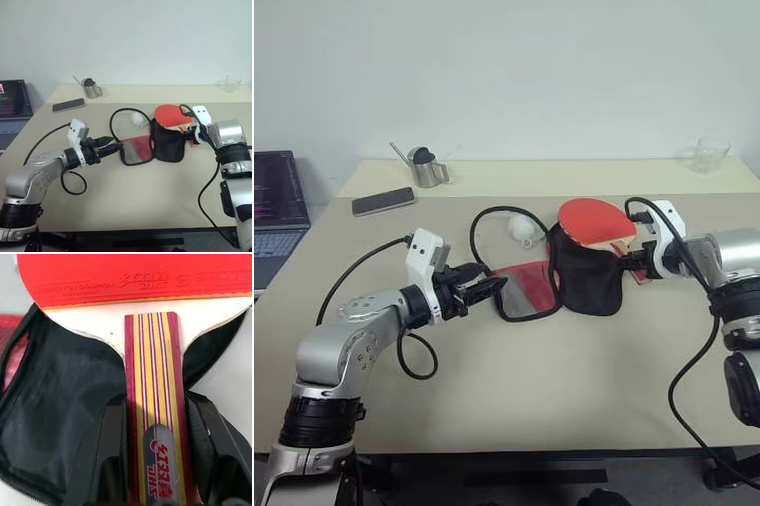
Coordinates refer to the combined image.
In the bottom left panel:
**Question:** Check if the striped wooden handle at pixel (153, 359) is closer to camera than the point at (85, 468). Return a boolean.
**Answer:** False

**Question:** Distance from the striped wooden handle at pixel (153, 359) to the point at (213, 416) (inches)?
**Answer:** 1.4 inches.

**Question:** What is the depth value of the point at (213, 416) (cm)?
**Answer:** 6.9 centimeters.

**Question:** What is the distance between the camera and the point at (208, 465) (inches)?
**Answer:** 2.5 inches.

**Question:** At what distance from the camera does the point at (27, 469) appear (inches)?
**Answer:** 6.3 inches.

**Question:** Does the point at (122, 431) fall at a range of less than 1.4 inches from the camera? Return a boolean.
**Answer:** False

